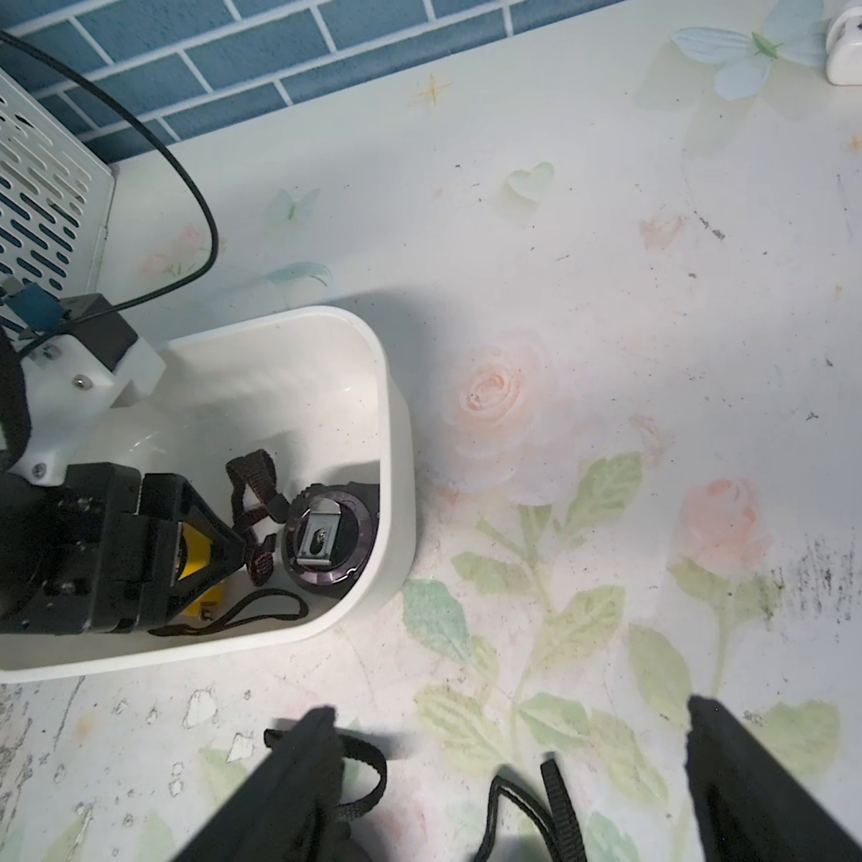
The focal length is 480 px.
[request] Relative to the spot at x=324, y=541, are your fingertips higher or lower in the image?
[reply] lower
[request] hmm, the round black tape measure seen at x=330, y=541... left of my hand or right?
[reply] left
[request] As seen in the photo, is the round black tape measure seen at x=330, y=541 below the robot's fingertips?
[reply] no
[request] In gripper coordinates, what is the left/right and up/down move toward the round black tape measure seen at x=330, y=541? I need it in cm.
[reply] left: 9.1; down: 6.8
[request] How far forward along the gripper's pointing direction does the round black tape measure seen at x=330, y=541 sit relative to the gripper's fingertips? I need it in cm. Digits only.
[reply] 14.4
